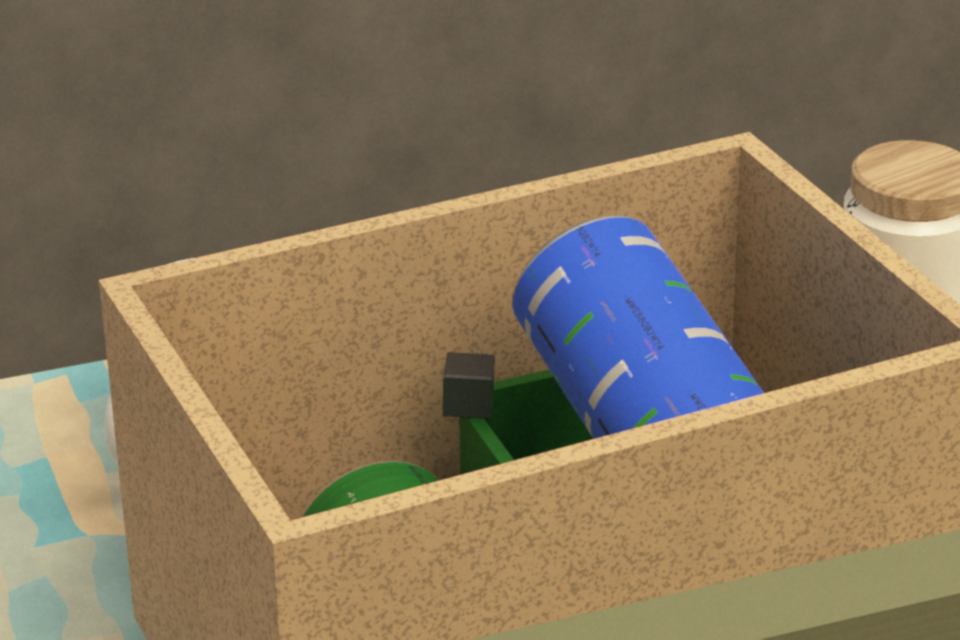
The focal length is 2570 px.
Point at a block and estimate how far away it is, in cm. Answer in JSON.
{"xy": [468, 385], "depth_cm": 107.9}
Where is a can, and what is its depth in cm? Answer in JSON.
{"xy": [624, 328], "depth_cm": 100.8}
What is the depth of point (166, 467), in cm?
100.2
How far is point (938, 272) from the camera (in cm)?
124.6
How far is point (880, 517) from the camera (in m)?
1.00
